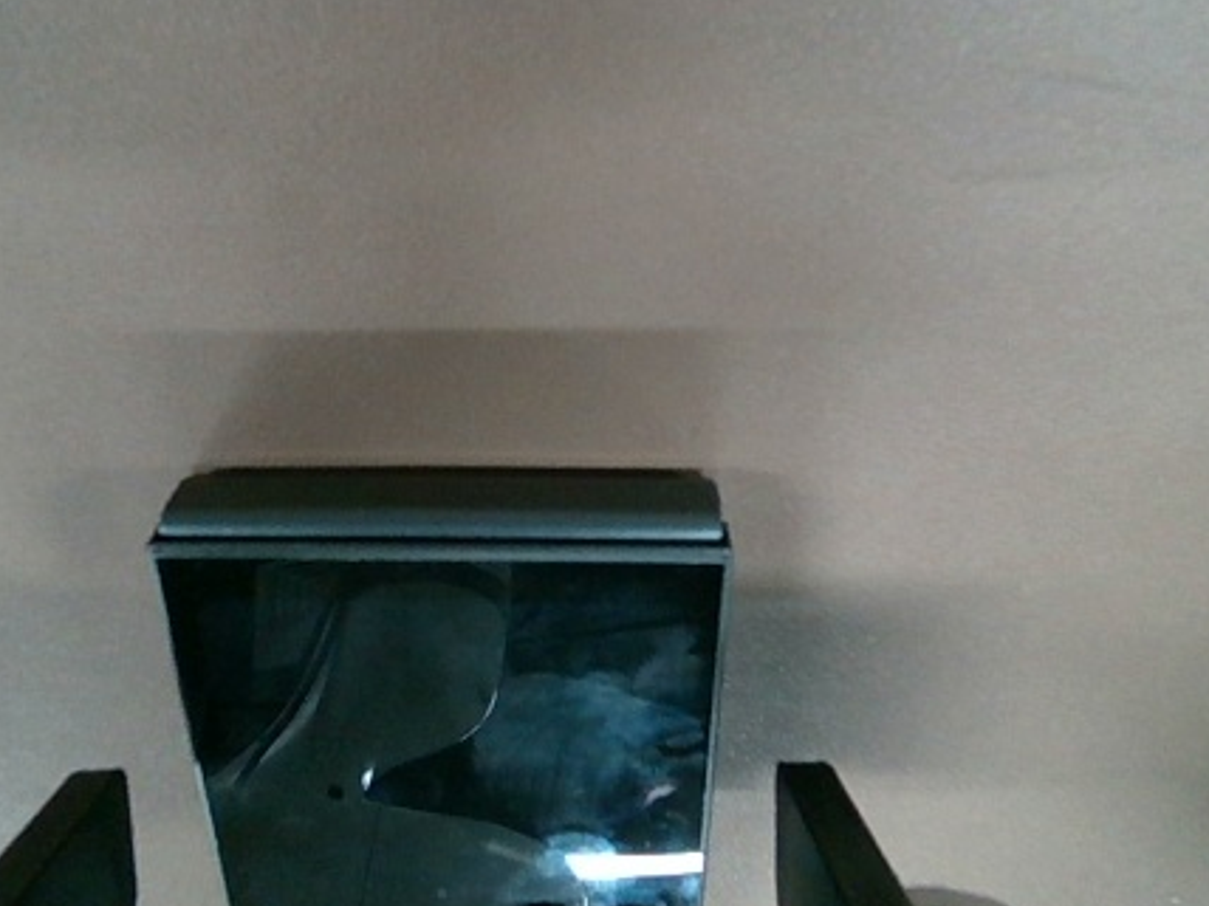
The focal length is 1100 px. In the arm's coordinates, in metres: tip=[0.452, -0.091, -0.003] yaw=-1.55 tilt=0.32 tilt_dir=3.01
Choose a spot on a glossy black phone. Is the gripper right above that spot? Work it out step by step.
Glossy black phone: at (436, 723)
Going straight down, the gripper lands at: (454, 785)
Error right in the picture ≈ -0.002 m
Error up in the picture ≈ 0.021 m
Picture right, in the arm's axes = (cos(yaw), sin(yaw)) = (cos(-1.55), sin(-1.55)) = (0.021, -1.000)
Picture up, in the arm's axes = (-sin(yaw), cos(yaw)) = (1.000, 0.021)
Move = error right × picture right + error up × picture up = -0.002 × (0.021, -1.000) + 0.021 × (1.000, 0.021) = (0.021, 0.002) m
New position = tip + move = (0.452, -0.091) + (0.021, 0.002) = (0.473, -0.089) m
Distance to move = √(0.021² + 0.002²) = 0.021 m
Lined up (within 0.02 m)? 0.021 ≥ 0.02, so no
